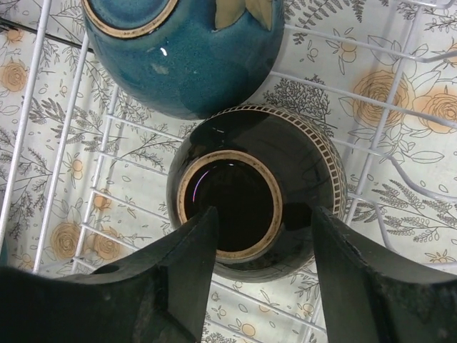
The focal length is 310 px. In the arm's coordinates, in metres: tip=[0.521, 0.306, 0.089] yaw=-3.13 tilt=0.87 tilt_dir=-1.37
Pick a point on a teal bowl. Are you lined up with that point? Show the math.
Teal bowl: pixel (188, 51)
Spot straight below the gripper: (264, 212)
Offset right in the picture ≈ -0.037 m
Offset up in the picture ≈ 0.079 m
Picture right, in the arm's axes = (cos(yaw), sin(yaw)) = (cos(-3.13), sin(-3.13)) = (-1.000, -0.012)
Picture up, in the arm's axes = (-sin(yaw), cos(yaw)) = (0.012, -1.000)
Move = offset right * picture right + offset up * picture up = -0.037 * (-1.000, -0.012) + 0.079 * (0.012, -1.000) = (0.038, -0.079) m
New position = tip + move = (0.521, 0.306) + (0.038, -0.079) = (0.559, 0.227) m
Distance to move = sqrt(0.038^2 + (-0.079)^2) = 0.088 m
Lined up (within 0.02 m)? 0.088 >= 0.02, so no
